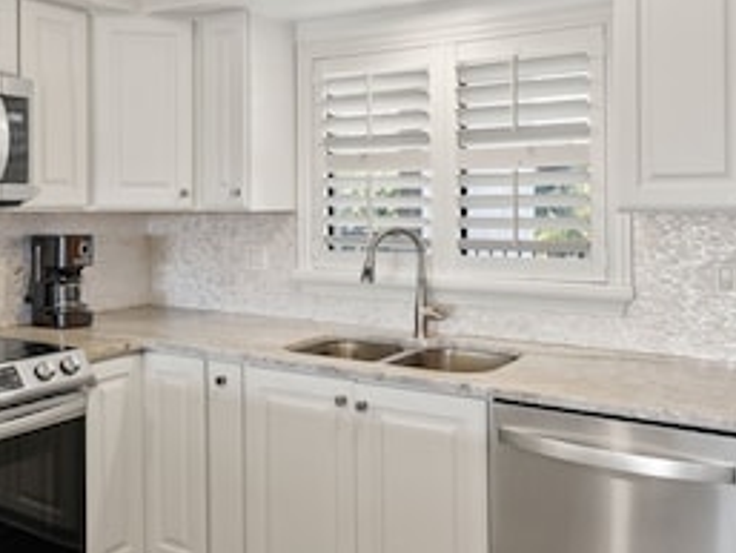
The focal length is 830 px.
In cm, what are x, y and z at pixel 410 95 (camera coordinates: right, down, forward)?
(16, -71, 319)

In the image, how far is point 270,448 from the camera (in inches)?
109

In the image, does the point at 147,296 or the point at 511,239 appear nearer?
the point at 511,239

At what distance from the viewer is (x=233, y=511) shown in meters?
2.87

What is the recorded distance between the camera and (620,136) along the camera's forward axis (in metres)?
2.42

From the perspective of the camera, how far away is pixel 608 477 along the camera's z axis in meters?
2.15

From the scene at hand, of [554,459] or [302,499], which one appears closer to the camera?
[554,459]

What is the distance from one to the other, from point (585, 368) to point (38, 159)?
6.61 ft

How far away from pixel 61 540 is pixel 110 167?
1.34 meters

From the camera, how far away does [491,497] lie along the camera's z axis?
2362mm

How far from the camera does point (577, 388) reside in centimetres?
226

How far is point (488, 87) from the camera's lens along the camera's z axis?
301cm

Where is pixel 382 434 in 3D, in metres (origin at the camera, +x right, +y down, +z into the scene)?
(0.04, 0.46, 2.53)

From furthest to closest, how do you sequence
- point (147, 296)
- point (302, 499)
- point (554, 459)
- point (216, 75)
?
point (147, 296) → point (216, 75) → point (302, 499) → point (554, 459)

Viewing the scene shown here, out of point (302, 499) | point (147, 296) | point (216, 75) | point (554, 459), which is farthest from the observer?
point (147, 296)

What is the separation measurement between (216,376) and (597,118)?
1559mm

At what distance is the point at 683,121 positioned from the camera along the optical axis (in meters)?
2.29

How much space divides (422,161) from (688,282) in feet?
3.48

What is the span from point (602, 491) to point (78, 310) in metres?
2.09

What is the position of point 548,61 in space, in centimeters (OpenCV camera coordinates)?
(63, -76, 287)

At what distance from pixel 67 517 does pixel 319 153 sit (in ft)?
5.48

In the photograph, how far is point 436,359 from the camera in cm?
292
